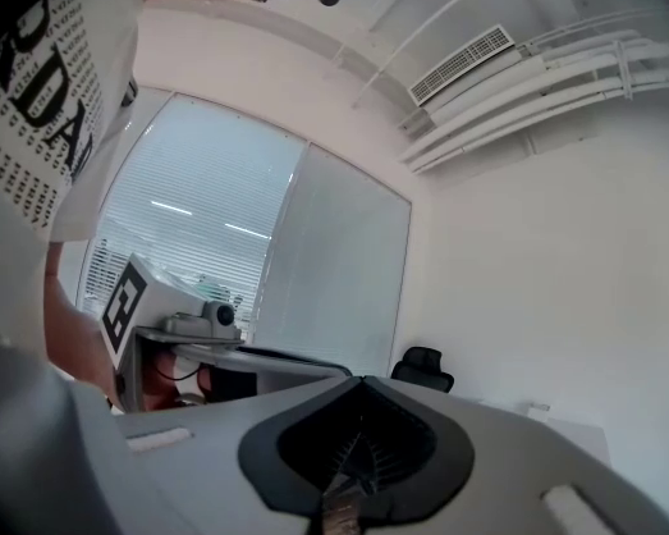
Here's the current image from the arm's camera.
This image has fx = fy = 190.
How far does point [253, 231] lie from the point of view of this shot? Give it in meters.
I'd estimate 1.129m.
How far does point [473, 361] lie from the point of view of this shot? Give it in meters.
I'd estimate 1.090m.
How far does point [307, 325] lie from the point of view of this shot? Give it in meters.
I'd estimate 1.204m.
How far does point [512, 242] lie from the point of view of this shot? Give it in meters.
I'd estimate 1.053m.
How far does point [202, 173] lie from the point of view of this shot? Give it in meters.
I'd estimate 1.022m.
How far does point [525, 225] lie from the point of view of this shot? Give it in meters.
I'd estimate 0.979m.
